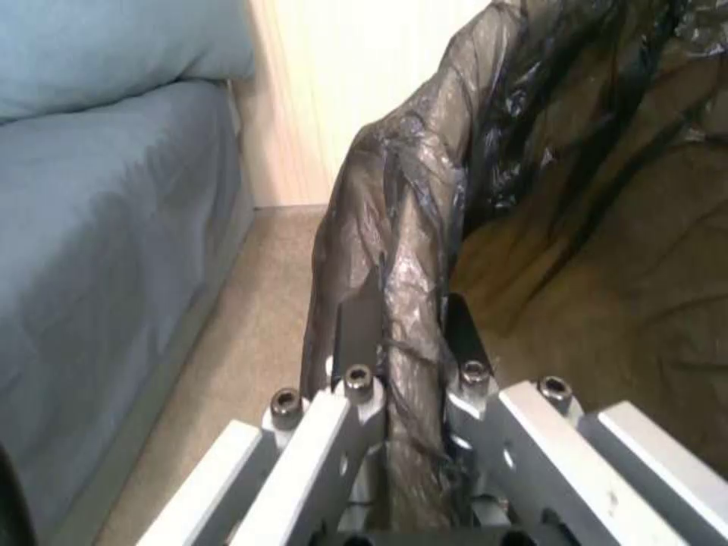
The real-world distance between the spot at [315, 203] and the spot at [78, 265] is approximately 57.0 centimeters.
The camera sees the spot at [78, 265] at a depth of 42.4 centimeters.
In camera coordinates, the spot at [46, 431] has a depth of 38.0 centimeters.
In camera coordinates, the spot at [70, 404] has a depth of 40.9 centimeters.
